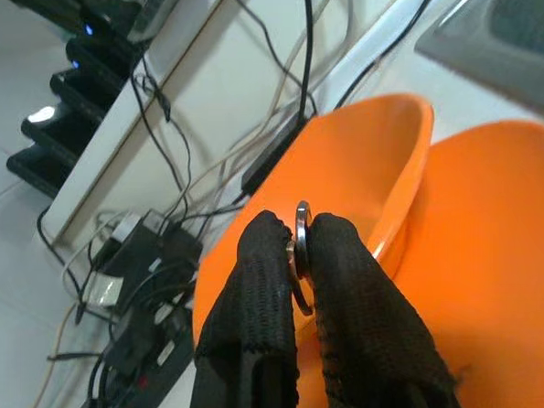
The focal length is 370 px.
estimated depth of the thin metal utensil at (301, 228) (meters) = 0.098
farther from camera (the spot at pixel (124, 196) vs the spot at pixel (163, 36)) = spot at pixel (124, 196)
the spot at pixel (84, 374) observed depth (meters) = 0.567
the spot at pixel (163, 36)–the thin metal utensil at (301, 228) distance (meters) = 0.461
depth at the spot at pixel (514, 357) (meters) = 0.127
spatial distance the spot at pixel (514, 357) to the spot at pixel (267, 282) (meters) = 0.109
distance from camera to the spot at pixel (267, 282) (meters) = 0.069
